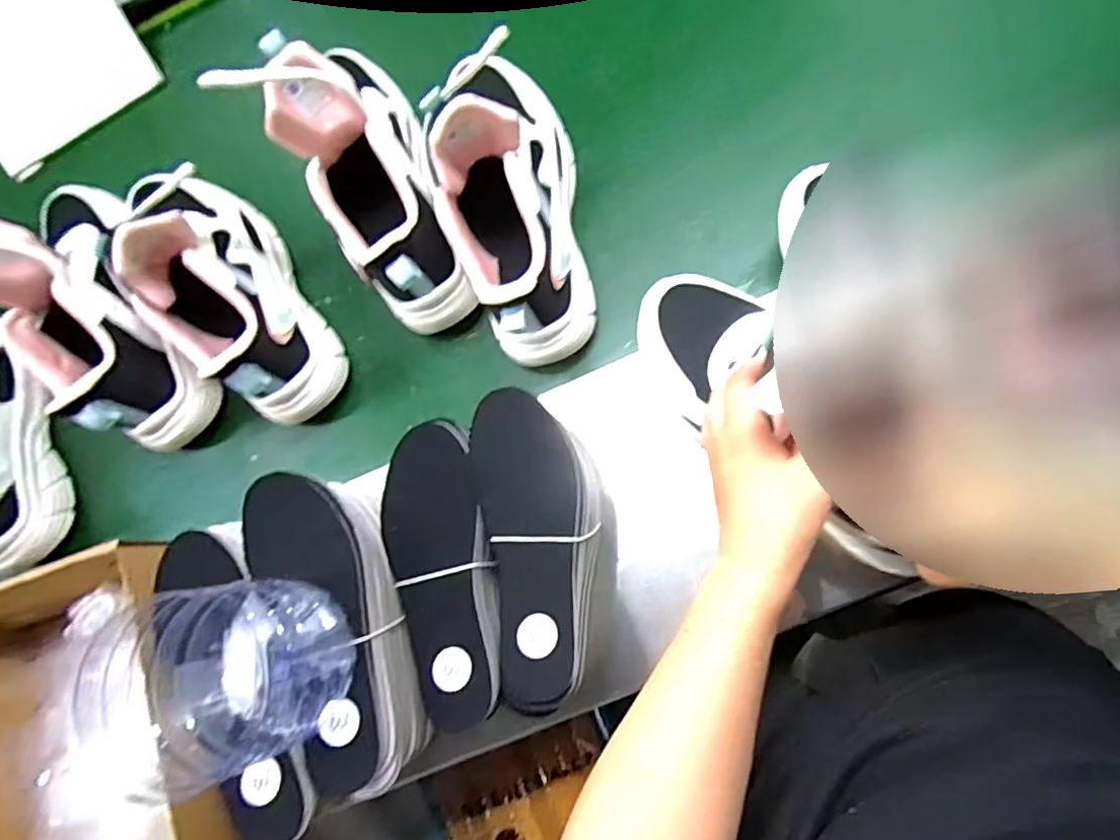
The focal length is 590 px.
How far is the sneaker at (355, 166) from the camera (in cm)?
45.6
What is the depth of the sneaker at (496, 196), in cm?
45.4
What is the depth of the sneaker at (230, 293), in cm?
48.3
